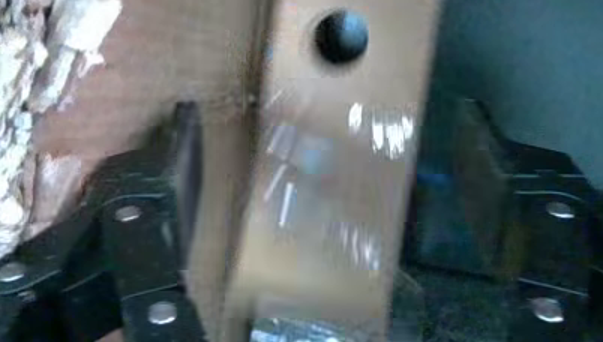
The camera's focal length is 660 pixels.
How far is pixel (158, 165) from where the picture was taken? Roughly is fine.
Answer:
Roughly 14cm.
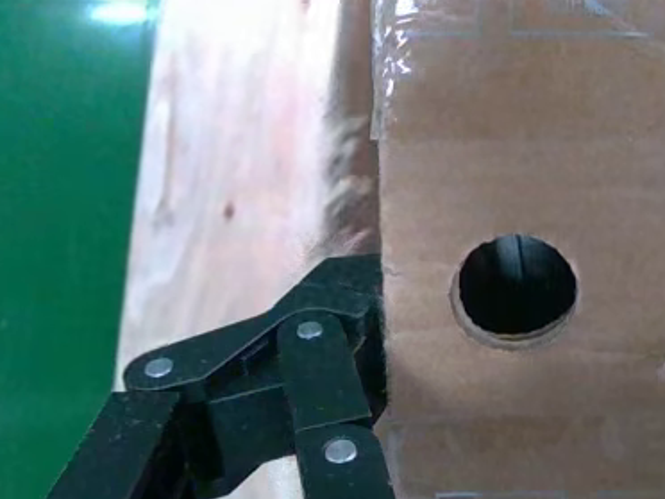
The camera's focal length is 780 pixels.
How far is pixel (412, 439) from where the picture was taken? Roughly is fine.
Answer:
Roughly 14cm.
